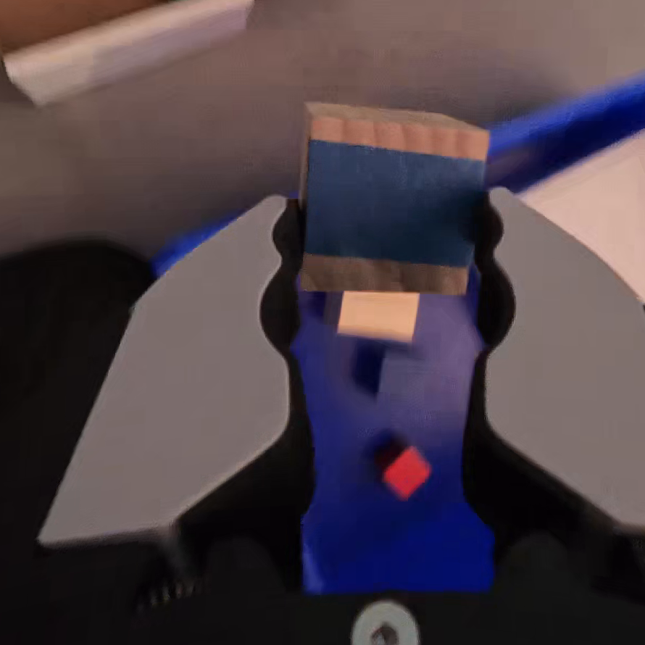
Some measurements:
- If you measured from the camera, would the blue cube located at (391, 199) or point (119, 146) be closer? Answer in a sentence.
- Comparing the blue cube located at (391, 199) and point (119, 146), the smaller distance from the camera belongs to the blue cube located at (391, 199).
- Judge whether point (307, 336) lies more than 600 millimeters away from the camera. Write 1 for yes and 0 for no.
- 0
- What is the distance between the camera and point (314, 550)? I need it in millimetres. Answer in a sentence.
- The scene depth at point (314, 550) is 342 millimeters.
- I'd like to know how much farther point (80, 111) is than point (121, 513) from where the camera is. I need it in millimetres. Answer in a sentence.
- The range offset of point (80, 111) beyond point (121, 513) is 214 millimeters.
- What is the direct line distance between point (119, 146) and the blue cube located at (391, 199)? I need it in millimetres. Answer in a sentence.
- The real-world distance between point (119, 146) and the blue cube located at (391, 199) is approximately 212 millimeters.
